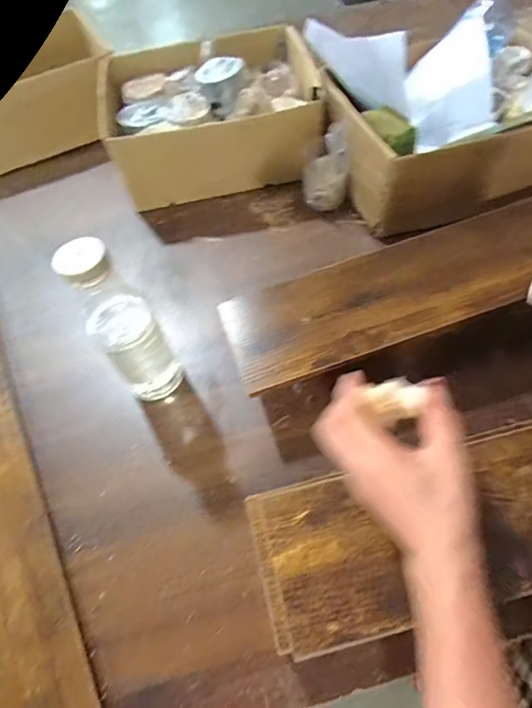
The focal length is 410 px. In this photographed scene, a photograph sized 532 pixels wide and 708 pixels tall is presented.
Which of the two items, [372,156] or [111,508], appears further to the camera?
[372,156]

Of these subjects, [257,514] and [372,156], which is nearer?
[257,514]

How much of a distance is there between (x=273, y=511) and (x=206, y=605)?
11.5 cm

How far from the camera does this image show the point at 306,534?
1.145 ft

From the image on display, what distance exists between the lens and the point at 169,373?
1.654 ft

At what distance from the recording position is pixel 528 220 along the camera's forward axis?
46.8cm

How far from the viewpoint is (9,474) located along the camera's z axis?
1.452ft

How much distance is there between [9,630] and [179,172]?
58.6 cm

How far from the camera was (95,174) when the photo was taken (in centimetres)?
69.9

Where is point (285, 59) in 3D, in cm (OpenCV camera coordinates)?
(3.4, -51.1, 71.7)

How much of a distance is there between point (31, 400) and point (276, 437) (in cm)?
29.4

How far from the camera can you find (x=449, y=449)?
29.2 centimetres

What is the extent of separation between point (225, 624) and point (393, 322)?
1.077 feet

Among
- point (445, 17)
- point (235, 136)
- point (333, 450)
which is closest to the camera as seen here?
point (333, 450)

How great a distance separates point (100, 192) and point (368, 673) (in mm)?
733

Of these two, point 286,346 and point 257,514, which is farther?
point 286,346

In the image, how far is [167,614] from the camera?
38.0 cm

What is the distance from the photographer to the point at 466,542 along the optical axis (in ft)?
0.890

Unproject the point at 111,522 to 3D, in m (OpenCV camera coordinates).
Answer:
(-0.158, 0.171, 0.422)

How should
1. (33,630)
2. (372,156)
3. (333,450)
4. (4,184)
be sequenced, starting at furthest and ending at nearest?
(4,184)
(372,156)
(33,630)
(333,450)

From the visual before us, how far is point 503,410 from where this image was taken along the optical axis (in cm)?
45.5

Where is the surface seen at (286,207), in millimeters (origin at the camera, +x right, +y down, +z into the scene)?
(32, -227, 639)

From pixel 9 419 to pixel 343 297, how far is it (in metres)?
0.403
